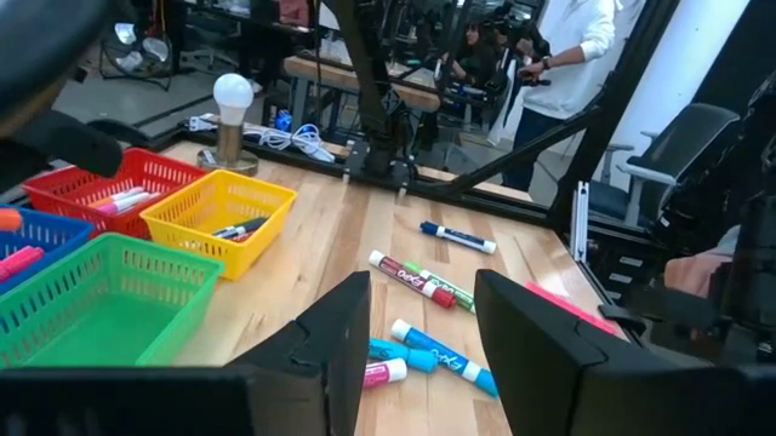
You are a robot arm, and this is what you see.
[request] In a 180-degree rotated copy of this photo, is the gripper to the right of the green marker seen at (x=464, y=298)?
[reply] Yes.
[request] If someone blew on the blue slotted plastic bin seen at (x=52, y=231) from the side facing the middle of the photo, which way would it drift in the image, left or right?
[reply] Left.
